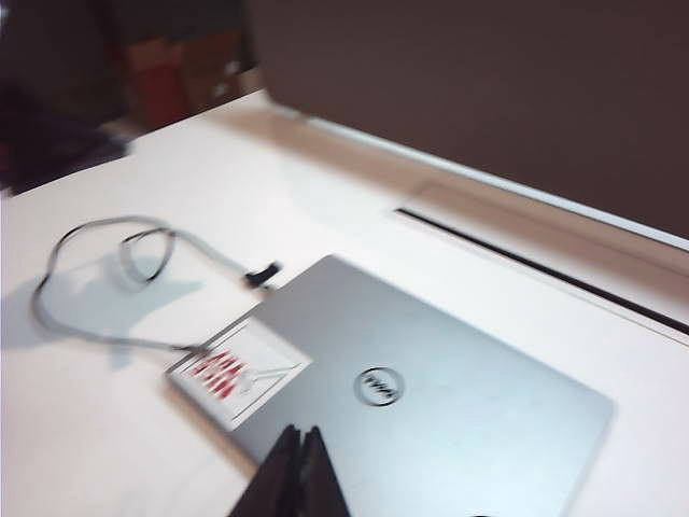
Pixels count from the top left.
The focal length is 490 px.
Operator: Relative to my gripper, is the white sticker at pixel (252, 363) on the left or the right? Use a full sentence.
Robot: To grasp the white sticker at pixel (252, 363), the jaws have to slide left.
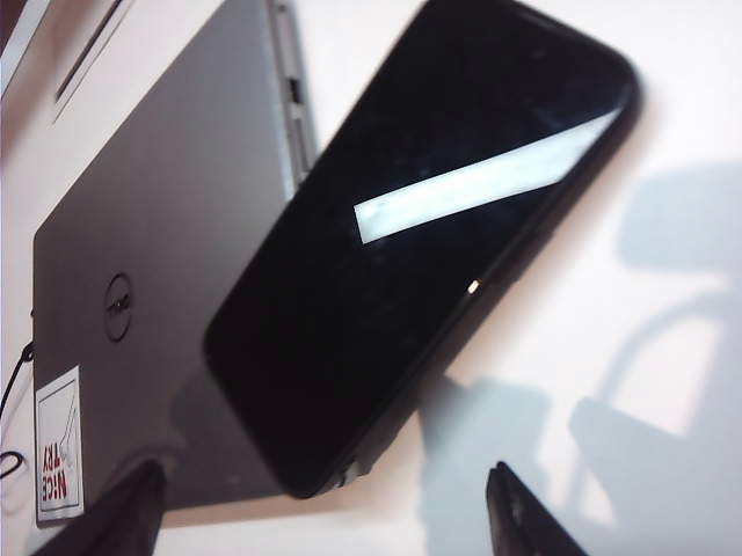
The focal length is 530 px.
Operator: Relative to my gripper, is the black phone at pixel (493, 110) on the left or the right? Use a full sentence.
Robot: To grasp the black phone at pixel (493, 110), the jaws have to slide right.
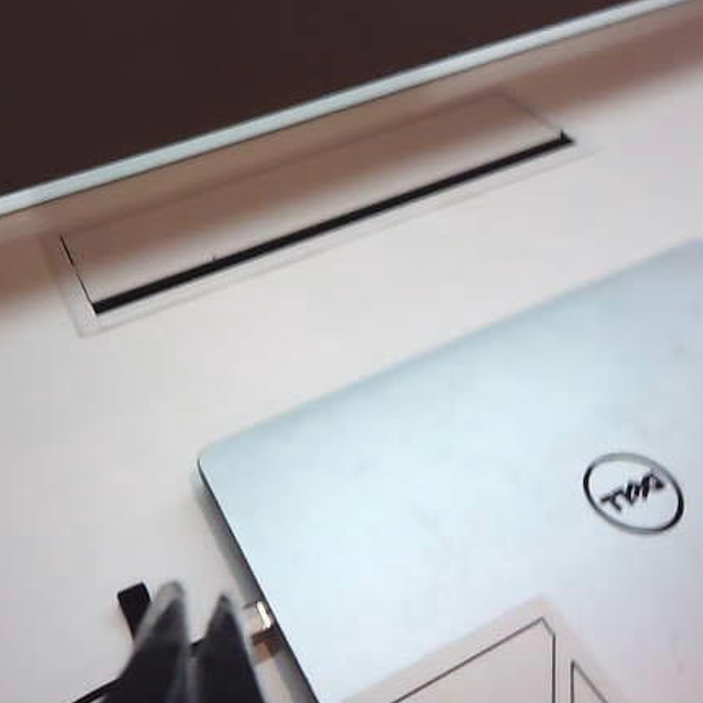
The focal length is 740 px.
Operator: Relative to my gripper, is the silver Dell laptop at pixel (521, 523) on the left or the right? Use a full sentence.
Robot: To grasp the silver Dell laptop at pixel (521, 523), the jaws have to slide right.
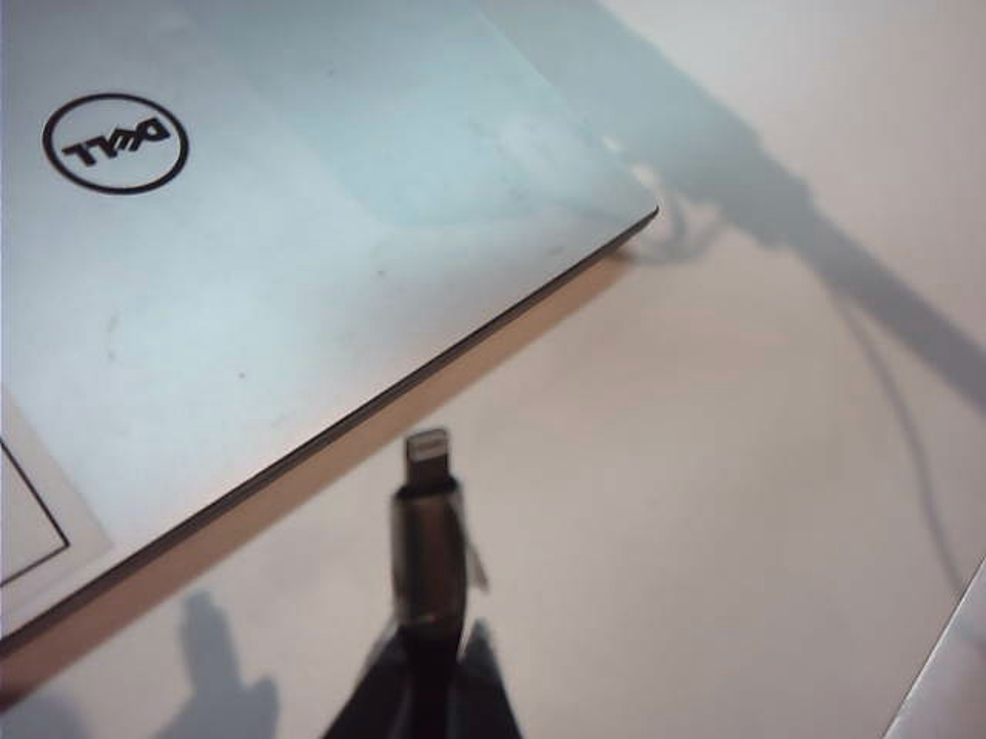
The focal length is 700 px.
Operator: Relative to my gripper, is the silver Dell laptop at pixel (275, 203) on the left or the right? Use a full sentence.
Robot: To grasp the silver Dell laptop at pixel (275, 203), the jaws have to slide left.
